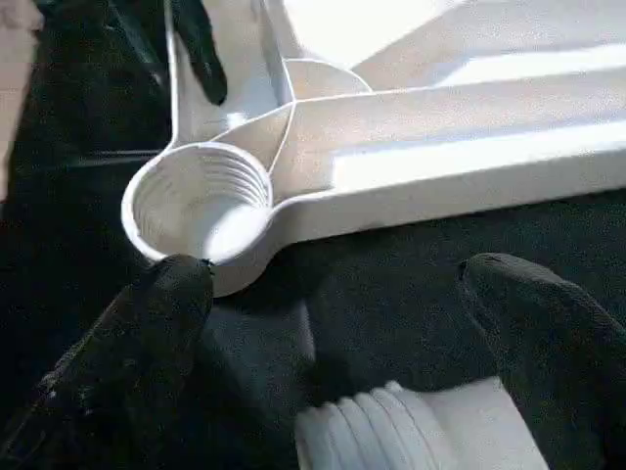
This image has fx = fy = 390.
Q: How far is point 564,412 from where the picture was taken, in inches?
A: 2.2
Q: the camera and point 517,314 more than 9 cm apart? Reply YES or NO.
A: NO
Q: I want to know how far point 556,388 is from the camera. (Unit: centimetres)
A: 5.8
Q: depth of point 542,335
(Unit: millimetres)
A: 61
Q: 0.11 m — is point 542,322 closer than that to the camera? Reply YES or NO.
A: YES
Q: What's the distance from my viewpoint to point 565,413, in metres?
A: 0.057
